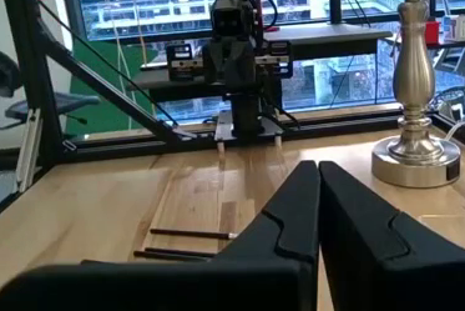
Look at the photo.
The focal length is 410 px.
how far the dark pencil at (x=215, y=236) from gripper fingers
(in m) 0.394m
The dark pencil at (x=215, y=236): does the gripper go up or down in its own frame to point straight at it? down
